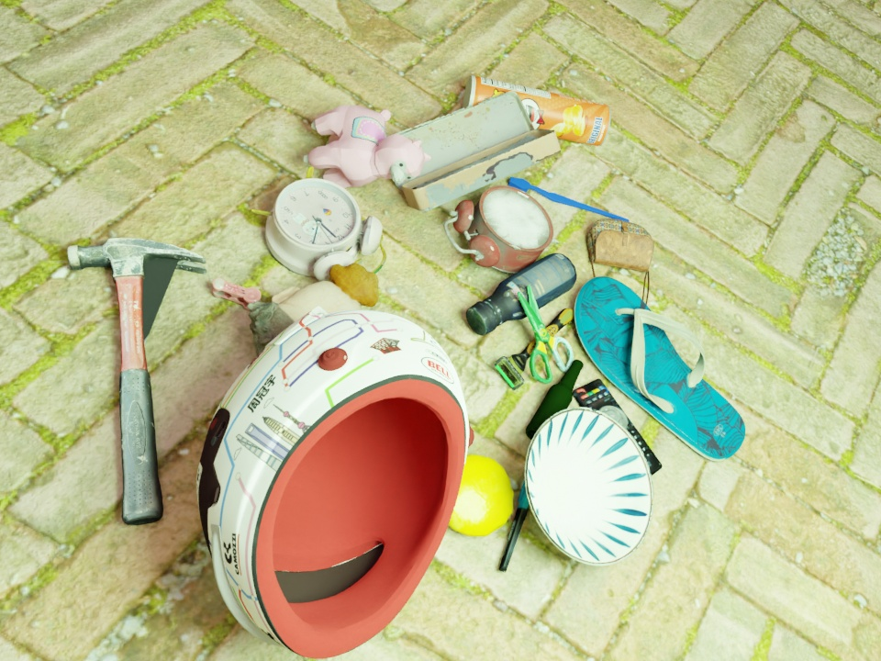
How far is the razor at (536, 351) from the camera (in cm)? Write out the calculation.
Edges: (518, 297), (518, 387)
True size across the view ~ 11.6 cm
Apparent size = 387 - 297 = 90 px
Focal length ~ 840 px
Depth = focal length * true size / apparent size = 840 * 11.6 / 90 = 108.3 cm
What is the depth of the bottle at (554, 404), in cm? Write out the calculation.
Edges: (582, 362), (531, 438)
True size across the view ~ 11.3 cm
Apparent size = sqrt((582 - 531)**2 + (438 - 362)**2) = 92 px
Depth = focal length * true size / apparent size = 840 * 11.3 / 92 = 103.2 cm
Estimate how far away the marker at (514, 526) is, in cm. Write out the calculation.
Edges: (526, 485), (504, 571)
True size across the view ~ 10.1 cm
Apparent size = sqrt((526 - 504)**2 + (571 - 485)**2) = 89 px
Depth = focal length * true size / apparent size = 840 * 10.1 / 89 = 95.3 cm
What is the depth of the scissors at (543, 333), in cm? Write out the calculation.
Edges: (531, 289), (546, 383)
True size across the view ~ 12.1 cm
Apparent size = sqrt((546 - 531)**2 + (383 - 289)**2) = 95 px
Depth = focal length * true size / apparent size = 840 * 12.1 / 95 = 107.0 cm
